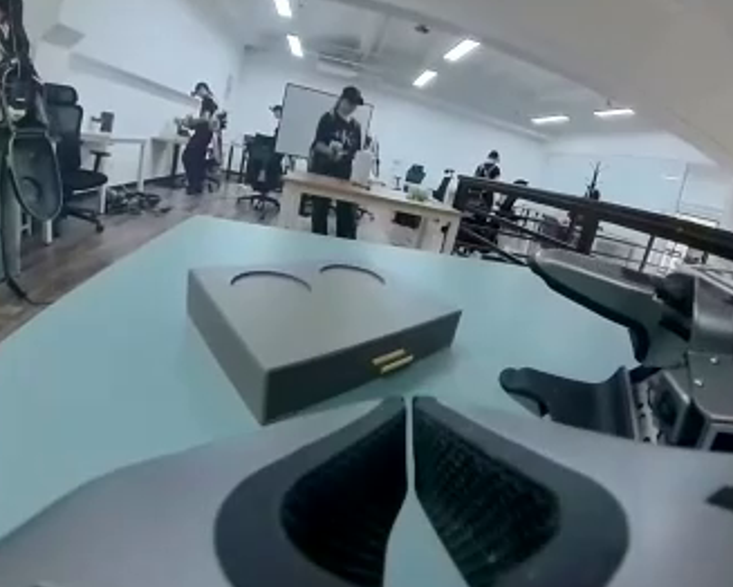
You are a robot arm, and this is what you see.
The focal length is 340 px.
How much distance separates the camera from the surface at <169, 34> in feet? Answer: about 10.8 feet
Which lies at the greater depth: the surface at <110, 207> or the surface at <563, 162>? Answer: the surface at <563, 162>
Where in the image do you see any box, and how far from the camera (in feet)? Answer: <301, 341>, 0.8 feet
